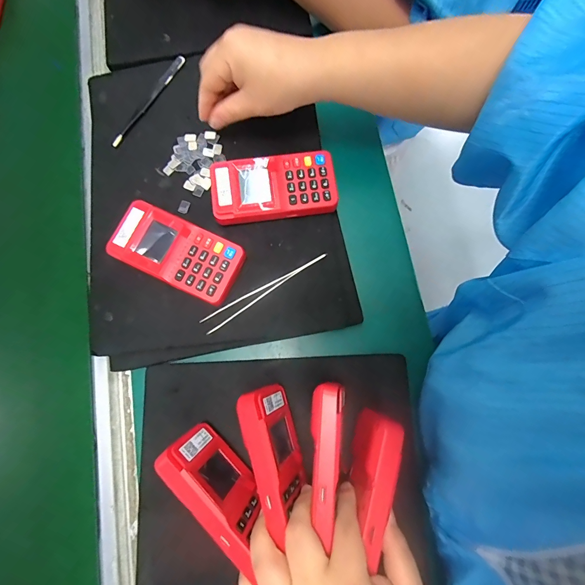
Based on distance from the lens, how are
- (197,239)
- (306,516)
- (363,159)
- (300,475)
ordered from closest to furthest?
(306,516) → (300,475) → (197,239) → (363,159)

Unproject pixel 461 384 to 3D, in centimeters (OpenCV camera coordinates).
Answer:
(11.4, 6.2, 21.9)

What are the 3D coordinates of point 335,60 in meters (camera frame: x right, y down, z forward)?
(0.034, -0.188, 0.262)

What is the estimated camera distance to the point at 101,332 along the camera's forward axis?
0.312 m

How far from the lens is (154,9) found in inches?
15.81

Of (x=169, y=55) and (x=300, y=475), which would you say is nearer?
(x=300, y=475)

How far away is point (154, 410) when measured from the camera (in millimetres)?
303

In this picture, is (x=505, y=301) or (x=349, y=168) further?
(x=349, y=168)

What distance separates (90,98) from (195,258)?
246 mm

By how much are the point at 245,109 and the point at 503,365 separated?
292 mm

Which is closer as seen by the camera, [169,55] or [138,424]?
[138,424]

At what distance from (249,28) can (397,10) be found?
6.97 inches

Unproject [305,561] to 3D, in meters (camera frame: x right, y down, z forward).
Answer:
(0.009, 0.176, 0.210)

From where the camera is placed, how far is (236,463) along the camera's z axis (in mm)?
281

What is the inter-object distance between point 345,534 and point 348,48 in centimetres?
36.4

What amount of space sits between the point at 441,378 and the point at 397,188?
3.356ft

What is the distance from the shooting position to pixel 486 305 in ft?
0.719

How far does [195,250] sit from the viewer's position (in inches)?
12.00

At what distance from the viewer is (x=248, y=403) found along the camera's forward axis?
247mm

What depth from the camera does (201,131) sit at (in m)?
0.348

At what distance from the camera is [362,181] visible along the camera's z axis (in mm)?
354

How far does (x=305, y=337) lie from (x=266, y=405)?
85 millimetres

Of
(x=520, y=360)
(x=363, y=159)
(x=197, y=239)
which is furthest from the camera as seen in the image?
(x=363, y=159)
